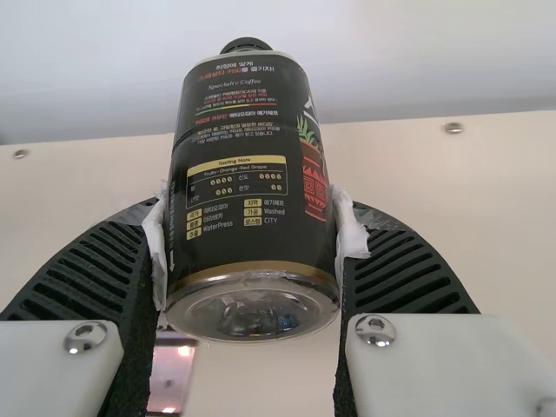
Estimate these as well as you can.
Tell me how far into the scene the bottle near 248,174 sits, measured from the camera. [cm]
10.0
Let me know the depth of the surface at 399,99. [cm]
34.8
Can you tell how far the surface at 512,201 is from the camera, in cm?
23.9
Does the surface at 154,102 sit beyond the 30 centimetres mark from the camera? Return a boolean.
true
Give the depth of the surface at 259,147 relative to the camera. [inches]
4.1
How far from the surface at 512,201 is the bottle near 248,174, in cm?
22.3
